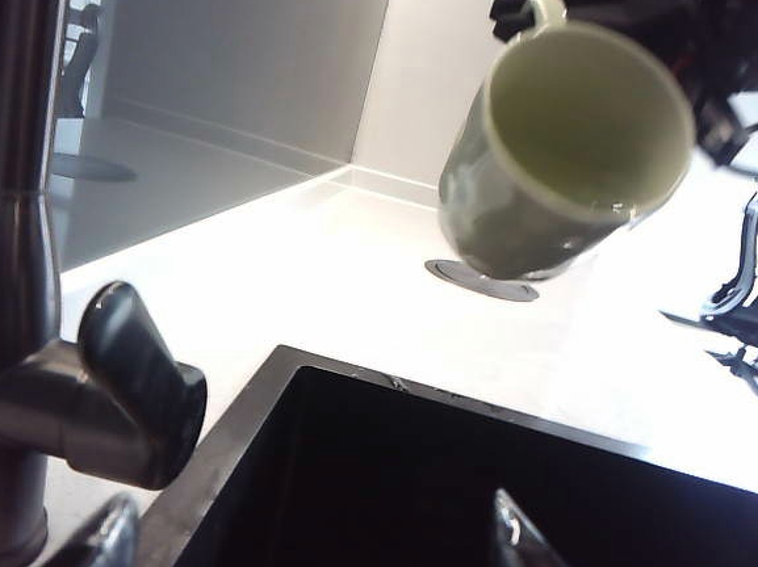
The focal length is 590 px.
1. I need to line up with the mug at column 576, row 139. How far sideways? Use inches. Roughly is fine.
Looks like 4 inches to the right.
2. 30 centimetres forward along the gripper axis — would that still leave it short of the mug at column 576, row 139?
no
